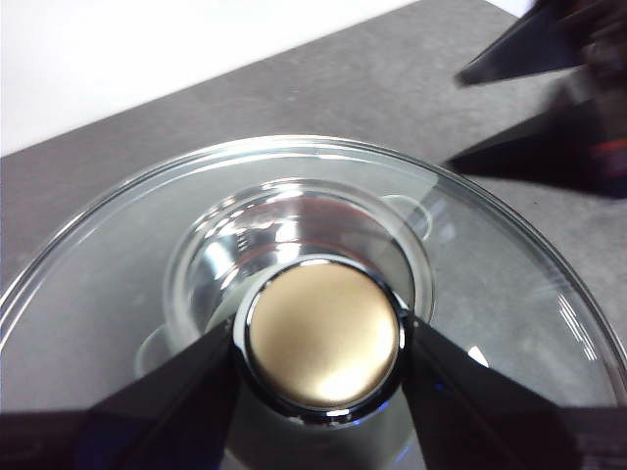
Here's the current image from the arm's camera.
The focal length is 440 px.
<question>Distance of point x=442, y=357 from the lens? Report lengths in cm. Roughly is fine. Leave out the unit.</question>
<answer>10</answer>
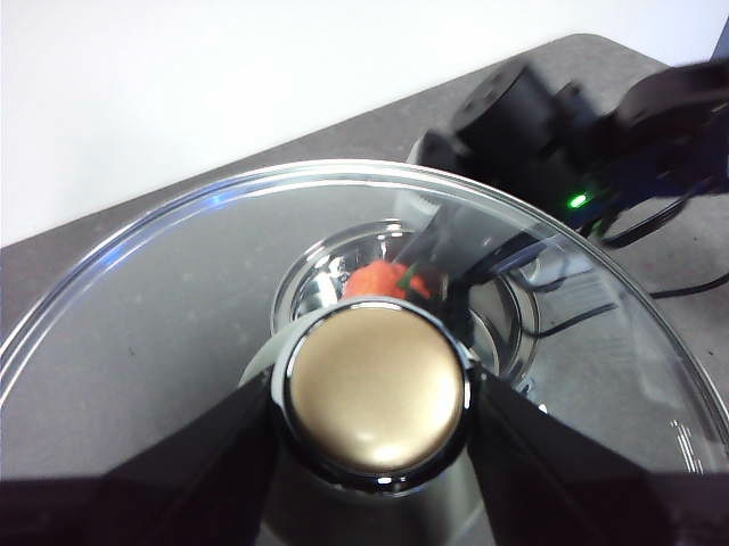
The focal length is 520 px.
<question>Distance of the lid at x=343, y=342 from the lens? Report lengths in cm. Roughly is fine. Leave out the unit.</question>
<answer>11</answer>
